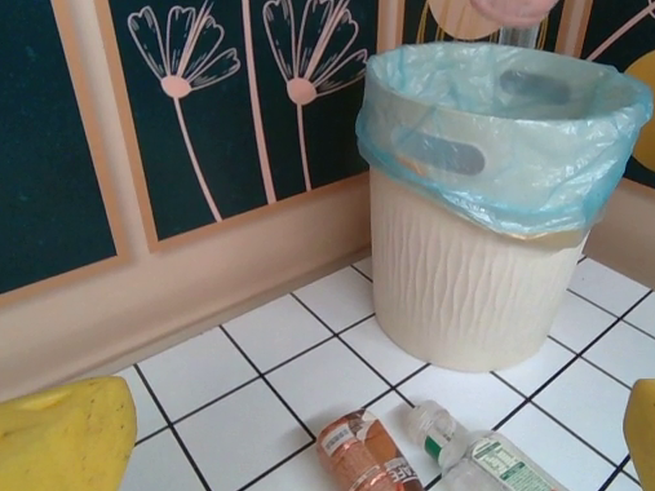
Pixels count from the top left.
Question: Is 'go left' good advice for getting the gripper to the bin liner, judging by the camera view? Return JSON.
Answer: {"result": "no"}

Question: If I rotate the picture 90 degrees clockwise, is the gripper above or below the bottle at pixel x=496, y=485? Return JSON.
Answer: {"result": "above"}

